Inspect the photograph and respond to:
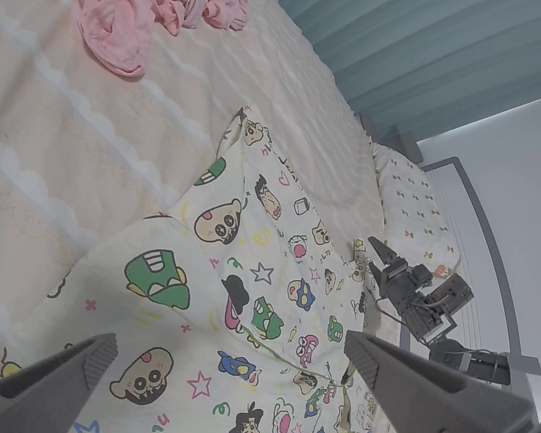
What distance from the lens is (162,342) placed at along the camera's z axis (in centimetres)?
15.3

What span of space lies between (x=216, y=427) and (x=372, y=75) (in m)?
1.657

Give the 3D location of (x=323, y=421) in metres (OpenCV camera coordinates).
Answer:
(0.093, 0.309, 0.301)

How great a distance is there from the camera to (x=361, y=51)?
1.190m

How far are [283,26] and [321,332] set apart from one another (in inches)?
36.00

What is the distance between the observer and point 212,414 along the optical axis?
0.169 meters

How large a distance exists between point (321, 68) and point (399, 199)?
640 mm

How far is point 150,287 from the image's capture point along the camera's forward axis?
0.477 ft

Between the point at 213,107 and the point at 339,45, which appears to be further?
the point at 339,45

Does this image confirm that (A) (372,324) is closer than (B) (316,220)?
No

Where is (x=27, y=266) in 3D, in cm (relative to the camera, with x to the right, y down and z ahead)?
(-14.3, 3.0, 9.8)

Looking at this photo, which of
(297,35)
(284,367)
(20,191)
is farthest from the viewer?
(297,35)

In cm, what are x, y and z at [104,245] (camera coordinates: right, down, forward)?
(-10.7, 2.0, 13.4)

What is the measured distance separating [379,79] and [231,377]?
5.332ft

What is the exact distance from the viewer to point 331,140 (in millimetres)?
667

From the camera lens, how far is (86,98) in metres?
0.153

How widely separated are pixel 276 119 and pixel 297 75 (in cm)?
31.5

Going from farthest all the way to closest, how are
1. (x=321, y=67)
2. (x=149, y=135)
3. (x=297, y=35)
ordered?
(x=321, y=67) > (x=297, y=35) > (x=149, y=135)

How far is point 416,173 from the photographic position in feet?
3.906

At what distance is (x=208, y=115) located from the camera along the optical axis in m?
0.258

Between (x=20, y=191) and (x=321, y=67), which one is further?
(x=321, y=67)

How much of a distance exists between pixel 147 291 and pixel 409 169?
52.17 inches

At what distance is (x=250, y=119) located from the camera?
12.51 inches
